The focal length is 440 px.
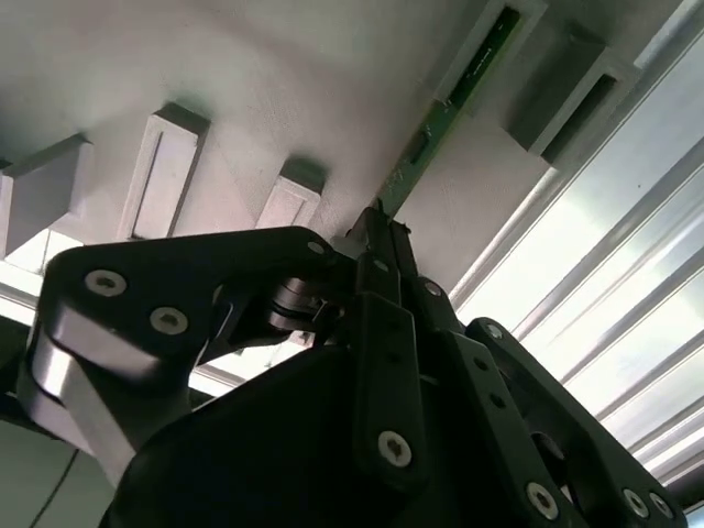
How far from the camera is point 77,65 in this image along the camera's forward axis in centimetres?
14.9

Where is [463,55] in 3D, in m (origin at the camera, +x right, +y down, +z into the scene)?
(0.033, -0.060, 0.126)

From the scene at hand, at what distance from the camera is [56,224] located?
0.604 ft

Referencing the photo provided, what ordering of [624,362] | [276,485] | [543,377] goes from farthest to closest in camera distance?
[624,362] > [543,377] > [276,485]

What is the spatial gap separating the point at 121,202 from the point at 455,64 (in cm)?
13.8

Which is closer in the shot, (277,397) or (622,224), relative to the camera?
(277,397)

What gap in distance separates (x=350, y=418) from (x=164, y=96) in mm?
136

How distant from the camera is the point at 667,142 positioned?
16.5cm

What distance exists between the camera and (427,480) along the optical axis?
0.206ft

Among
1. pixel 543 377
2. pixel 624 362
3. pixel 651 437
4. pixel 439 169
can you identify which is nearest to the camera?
pixel 543 377

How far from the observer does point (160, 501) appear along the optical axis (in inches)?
2.04

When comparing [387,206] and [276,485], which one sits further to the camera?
[387,206]

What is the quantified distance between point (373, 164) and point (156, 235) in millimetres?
91

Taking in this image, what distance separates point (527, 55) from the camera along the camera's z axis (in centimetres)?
14.4

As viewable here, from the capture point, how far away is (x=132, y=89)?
153 mm

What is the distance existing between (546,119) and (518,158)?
27 millimetres

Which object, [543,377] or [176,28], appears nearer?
[543,377]

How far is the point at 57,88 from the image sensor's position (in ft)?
0.504

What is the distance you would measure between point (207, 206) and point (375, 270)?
0.289 ft

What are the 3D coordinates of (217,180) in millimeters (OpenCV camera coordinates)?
(-52, -31, 171)

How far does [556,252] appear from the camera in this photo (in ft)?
0.630

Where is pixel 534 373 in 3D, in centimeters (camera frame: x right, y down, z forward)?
(4.6, 2.8, 10.9)

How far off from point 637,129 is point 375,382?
0.502 feet
